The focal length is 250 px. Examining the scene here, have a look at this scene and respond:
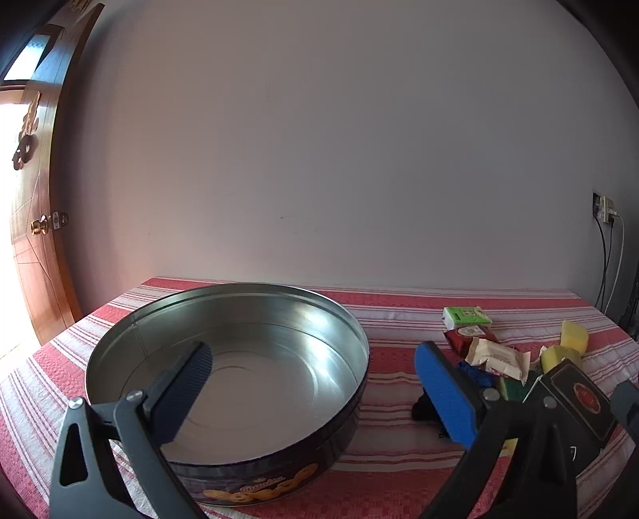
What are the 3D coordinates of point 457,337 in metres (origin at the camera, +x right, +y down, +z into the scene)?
(0.178, 0.080, 0.255)

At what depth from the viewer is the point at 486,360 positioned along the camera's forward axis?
0.179 meters

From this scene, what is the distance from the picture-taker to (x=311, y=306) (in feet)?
0.971

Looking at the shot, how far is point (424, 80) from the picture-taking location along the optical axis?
0.330m

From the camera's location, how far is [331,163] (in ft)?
1.375

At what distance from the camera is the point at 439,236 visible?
43.6cm

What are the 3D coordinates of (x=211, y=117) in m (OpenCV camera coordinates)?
(-0.213, -0.329, 0.409)

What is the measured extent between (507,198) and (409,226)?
9.66 inches

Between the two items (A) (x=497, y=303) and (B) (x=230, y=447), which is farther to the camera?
(A) (x=497, y=303)

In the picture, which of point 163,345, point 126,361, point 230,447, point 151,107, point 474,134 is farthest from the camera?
point 151,107

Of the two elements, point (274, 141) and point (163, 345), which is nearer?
point (163, 345)

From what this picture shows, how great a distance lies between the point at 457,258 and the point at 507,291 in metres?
0.167

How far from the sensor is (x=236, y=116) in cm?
40.5

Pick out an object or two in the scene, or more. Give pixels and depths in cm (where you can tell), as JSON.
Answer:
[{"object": "round metal cookie tin", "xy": [352, 319], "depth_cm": 23.0}, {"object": "wooden door", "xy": [36, 240]}]

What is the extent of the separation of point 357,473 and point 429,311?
0.996 feet

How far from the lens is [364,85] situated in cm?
35.5

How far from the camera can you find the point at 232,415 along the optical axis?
18.7 cm

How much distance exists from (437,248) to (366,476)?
0.428 meters
